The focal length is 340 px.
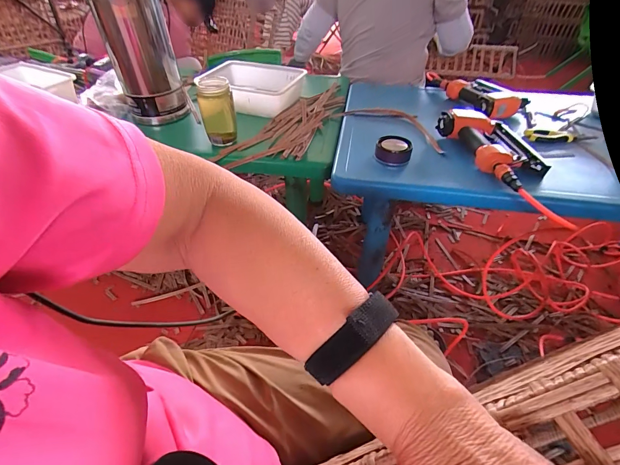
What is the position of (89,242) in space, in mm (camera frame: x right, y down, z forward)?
(-119, 5, 183)

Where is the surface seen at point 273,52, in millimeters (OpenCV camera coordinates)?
(-123, -599, 1122)

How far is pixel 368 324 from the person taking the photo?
8.23 inches

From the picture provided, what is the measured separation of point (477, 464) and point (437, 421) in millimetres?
25

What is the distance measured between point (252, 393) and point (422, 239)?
0.965m

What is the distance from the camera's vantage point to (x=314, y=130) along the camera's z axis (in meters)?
0.820

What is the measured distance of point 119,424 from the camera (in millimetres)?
166

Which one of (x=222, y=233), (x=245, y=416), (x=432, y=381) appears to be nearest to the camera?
(x=432, y=381)

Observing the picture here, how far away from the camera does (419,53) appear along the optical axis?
1.163 meters

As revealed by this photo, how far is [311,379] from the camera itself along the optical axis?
400mm

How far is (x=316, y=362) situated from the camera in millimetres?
224

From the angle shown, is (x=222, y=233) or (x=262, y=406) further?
(x=262, y=406)

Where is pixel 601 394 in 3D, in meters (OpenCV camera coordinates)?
(0.168, 0.094, 0.194)

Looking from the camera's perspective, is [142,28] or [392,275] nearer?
[142,28]

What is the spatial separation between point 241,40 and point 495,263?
1254mm

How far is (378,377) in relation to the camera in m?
0.204

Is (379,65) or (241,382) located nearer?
(241,382)

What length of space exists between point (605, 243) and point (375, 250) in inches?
38.13

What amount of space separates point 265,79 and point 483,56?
1042 mm

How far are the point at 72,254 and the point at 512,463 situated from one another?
0.839 ft

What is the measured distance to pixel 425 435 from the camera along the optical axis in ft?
0.616

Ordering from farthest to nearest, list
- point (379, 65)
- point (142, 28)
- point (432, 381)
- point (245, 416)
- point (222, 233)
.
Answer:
point (379, 65)
point (142, 28)
point (245, 416)
point (222, 233)
point (432, 381)

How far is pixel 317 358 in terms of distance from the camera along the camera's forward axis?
0.733 ft
